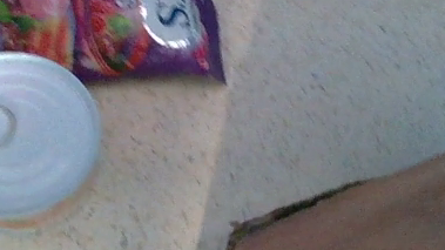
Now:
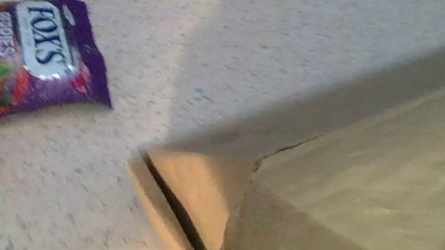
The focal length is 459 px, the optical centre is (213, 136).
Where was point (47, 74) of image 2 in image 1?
[168, 39]
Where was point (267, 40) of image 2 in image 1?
[386, 20]
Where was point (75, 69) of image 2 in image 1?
[198, 36]
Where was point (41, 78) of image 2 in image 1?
[162, 43]
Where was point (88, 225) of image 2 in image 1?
[202, 227]
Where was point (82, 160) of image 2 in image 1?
[194, 145]
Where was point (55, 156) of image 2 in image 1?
[166, 136]
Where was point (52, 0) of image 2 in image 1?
out of view
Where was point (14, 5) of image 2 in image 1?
out of view
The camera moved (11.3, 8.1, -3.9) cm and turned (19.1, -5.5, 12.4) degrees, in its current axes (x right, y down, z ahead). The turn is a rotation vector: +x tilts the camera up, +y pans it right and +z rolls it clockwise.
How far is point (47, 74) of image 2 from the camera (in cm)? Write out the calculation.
Match in image 1: (168, 39)
Lens distortion: small
With the camera's turn undone = (168, 39) rotated by (-19.1, 5.5, -12.4) degrees = (210, 200)
Shift in x = 210 − 47 = 163 px
Pixels from centre = 210 − 213 = -3 px
Depth = (focal length × move right − pixels from centre × move ahead) / shift = (459 × 11.3 − (-3) × (-3.9)) / 163 = (5186.7 − 11.7) / 163 = 5175 / 163 = 31.7 cm
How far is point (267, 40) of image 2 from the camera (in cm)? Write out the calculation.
Match in image 1: (386, 20)
Lens distortion: small
With the camera's turn undone = (386, 20) rotated by (-19.1, 5.5, -12.4) degrees = (417, 134)
Shift in x = 417 − 267 = 150 px
Pixels from centre = 417 − 213 = 204 px
Depth = (focal length × move right − pixels from centre × move ahead) / shift = (459 × 11.3 − 204 × (-3.9)) / 150 = (5186.7 − (-795.6)) / 150 = 5982.3 / 150 = 39.9 cm
